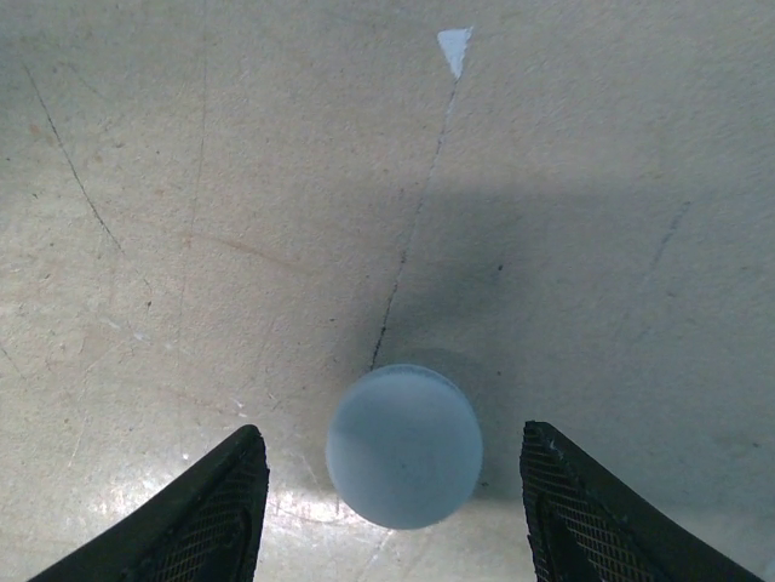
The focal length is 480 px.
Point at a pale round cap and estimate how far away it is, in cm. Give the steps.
Pixel: (403, 446)
Edge pixels: (326, 446), (482, 446)
Apparent size = 482 - 326 = 156 px
Physical size ≈ 3.8 cm
Depth = focal length × physical size / apparent size = 480 × 3.8 / 156 = 11.7 cm
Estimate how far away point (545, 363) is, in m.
0.12
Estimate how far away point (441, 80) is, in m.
0.13
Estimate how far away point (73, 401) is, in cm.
13.2
